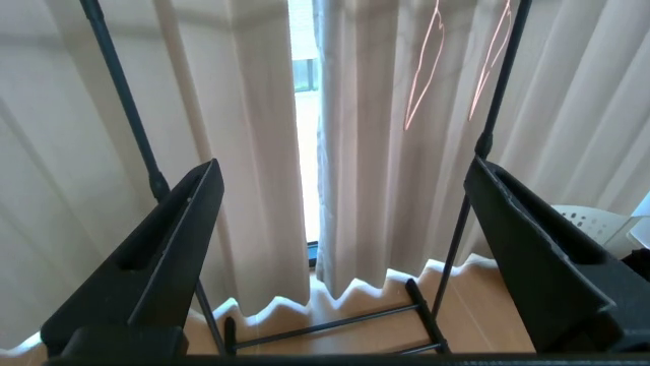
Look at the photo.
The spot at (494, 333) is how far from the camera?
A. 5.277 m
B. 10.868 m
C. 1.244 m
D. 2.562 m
C
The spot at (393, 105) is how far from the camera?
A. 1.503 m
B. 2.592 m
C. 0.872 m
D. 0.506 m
C
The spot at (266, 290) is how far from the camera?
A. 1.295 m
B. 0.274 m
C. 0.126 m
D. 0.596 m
A
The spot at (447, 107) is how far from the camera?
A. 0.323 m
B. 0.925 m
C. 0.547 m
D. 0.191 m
B
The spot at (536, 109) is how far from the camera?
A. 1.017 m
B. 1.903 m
A
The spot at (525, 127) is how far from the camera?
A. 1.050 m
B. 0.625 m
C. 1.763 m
A
